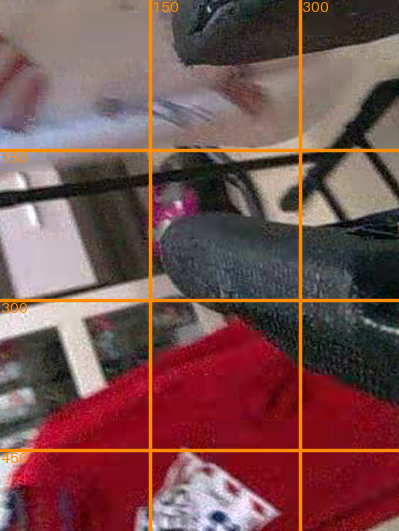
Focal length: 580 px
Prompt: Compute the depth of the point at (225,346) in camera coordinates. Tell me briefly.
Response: 688 millimetres.

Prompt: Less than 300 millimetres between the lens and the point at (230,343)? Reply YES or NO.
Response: NO

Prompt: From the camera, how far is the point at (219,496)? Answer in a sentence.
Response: The point at (219,496) sits about 716 millimetres away.

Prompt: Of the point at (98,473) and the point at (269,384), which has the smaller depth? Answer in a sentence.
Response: I'd say the point at (98,473).

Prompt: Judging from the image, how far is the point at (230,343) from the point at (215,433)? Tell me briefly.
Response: 102 millimetres

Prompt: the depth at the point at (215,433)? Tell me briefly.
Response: About 681 millimetres from the camera.

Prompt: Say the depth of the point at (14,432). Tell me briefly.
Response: Depth: 1200 millimetres.

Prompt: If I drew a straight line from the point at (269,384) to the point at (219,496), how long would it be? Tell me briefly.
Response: Roughly 144 millimetres.

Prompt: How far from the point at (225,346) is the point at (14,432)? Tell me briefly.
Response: Roughly 702 millimetres.

